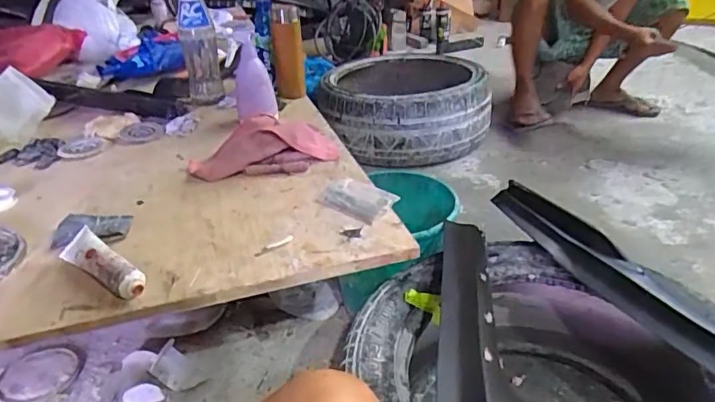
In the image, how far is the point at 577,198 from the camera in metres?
1.552

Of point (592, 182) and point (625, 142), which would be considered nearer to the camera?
point (592, 182)

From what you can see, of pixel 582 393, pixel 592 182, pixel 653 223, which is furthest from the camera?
pixel 592 182

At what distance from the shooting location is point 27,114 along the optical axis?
44.91 inches

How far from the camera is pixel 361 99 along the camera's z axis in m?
1.683

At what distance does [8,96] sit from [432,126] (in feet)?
3.800

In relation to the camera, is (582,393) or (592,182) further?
(592,182)

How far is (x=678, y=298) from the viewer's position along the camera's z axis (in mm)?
788

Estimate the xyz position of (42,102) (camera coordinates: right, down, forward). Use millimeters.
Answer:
(-699, -218, 1149)

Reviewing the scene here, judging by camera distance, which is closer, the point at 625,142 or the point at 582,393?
the point at 582,393

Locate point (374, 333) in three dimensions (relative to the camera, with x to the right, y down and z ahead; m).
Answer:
(0.026, 0.199, 0.779)

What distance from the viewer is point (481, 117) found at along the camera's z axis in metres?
1.765

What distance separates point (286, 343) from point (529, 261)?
522 millimetres

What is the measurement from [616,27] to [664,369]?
1.326m

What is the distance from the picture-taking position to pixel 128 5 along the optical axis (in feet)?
7.105

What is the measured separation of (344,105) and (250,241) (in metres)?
1.084

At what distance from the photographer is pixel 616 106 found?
208.8cm

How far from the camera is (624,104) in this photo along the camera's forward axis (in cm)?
207.3

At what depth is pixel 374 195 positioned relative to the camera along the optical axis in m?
0.818

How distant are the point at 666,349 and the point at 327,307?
2.181 feet

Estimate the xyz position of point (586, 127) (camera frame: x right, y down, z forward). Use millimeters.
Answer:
(896, -288, 2025)

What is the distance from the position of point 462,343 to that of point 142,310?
410 mm

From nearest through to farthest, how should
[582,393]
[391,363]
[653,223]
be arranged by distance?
[391,363]
[582,393]
[653,223]
